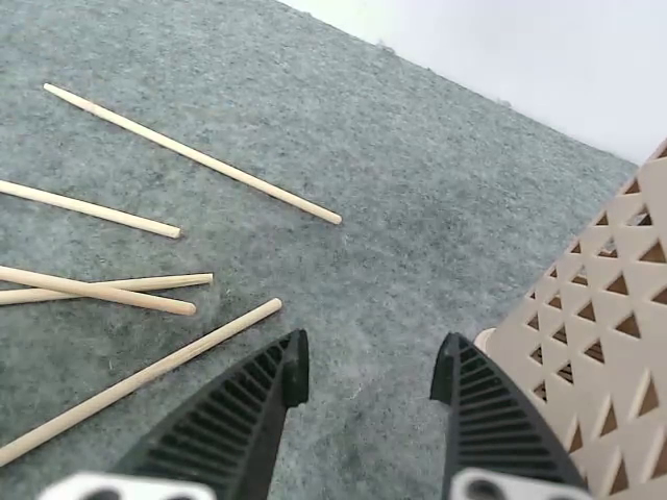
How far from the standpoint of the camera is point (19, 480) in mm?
155

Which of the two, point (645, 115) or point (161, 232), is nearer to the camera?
point (161, 232)

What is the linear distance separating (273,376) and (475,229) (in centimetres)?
17.3

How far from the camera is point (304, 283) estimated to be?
0.697 ft

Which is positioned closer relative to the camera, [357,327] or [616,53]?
[357,327]

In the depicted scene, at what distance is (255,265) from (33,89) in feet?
0.52

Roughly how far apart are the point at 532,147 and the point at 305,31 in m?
0.17

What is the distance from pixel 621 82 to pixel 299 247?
0.24 metres

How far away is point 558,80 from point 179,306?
0.28 m

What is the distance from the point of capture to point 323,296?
0.692 ft

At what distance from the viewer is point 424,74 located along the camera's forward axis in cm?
32.9

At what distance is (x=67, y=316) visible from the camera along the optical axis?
0.616 feet

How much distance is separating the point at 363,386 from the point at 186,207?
0.379 feet

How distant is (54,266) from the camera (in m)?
0.20

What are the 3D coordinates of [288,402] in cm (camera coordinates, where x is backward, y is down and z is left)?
(-11.6, 3.8, 1.0)

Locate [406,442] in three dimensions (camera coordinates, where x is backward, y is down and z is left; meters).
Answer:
(-0.181, 0.074, -0.030)

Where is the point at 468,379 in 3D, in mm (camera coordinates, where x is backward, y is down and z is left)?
(-106, 30, -31)

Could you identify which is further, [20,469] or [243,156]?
[243,156]

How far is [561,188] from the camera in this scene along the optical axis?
288 millimetres

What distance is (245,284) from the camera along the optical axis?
8.14 inches

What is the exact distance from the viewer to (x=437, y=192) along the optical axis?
263 millimetres
